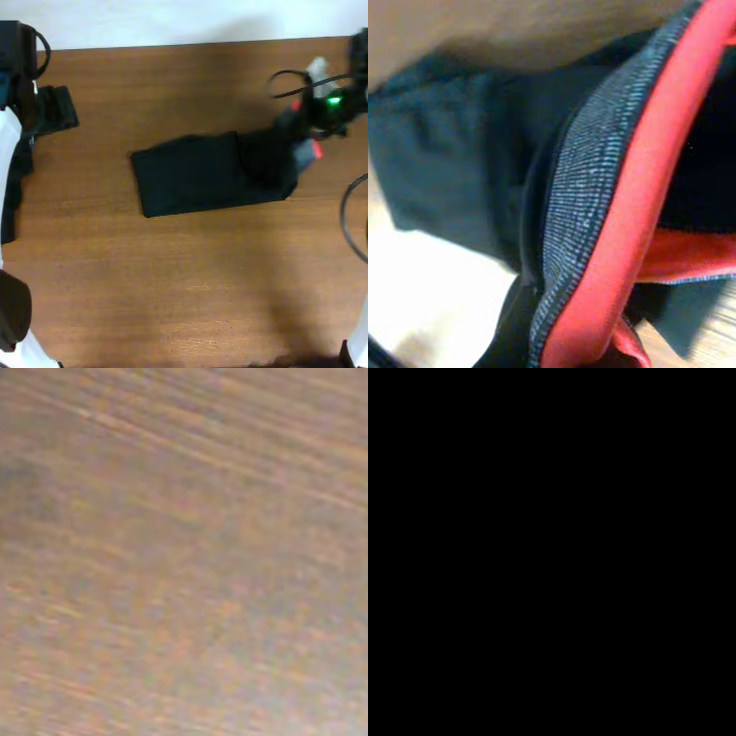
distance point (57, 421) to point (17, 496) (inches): 1.4
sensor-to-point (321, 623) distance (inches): 12.2
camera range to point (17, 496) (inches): 11.6
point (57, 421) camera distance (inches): 11.6
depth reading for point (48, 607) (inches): 11.7
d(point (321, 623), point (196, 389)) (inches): 4.2
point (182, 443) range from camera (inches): 11.9
